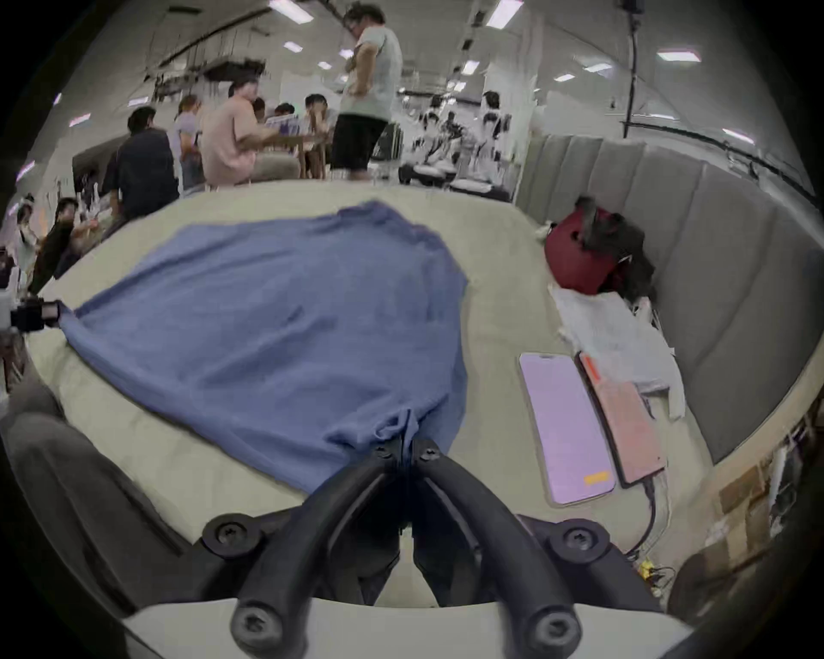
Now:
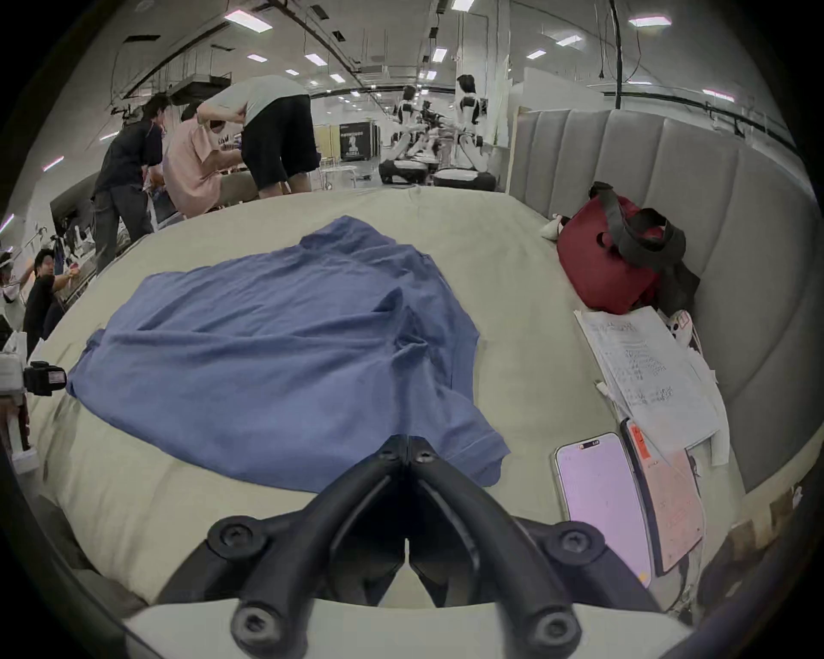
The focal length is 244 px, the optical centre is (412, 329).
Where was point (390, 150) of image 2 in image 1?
[411, 155]
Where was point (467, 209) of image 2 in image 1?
[474, 211]
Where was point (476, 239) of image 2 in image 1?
[477, 232]
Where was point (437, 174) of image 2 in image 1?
[453, 183]
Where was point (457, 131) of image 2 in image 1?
[478, 144]
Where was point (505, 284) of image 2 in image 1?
[495, 261]
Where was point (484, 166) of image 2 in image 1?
[499, 180]
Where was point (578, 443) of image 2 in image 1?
[536, 353]
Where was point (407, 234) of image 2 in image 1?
[422, 221]
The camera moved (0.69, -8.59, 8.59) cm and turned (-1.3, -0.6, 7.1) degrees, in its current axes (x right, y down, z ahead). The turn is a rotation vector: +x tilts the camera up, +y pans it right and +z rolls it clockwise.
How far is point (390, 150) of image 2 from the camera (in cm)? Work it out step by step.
Match in image 1: (411, 155)
Lens distortion: too large to triangulate
Estimated depth ≈ 293.6 cm
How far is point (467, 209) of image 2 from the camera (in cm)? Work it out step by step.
Match in image 1: (474, 211)
Lens distortion: too large to triangulate
Estimated depth ≈ 58.9 cm
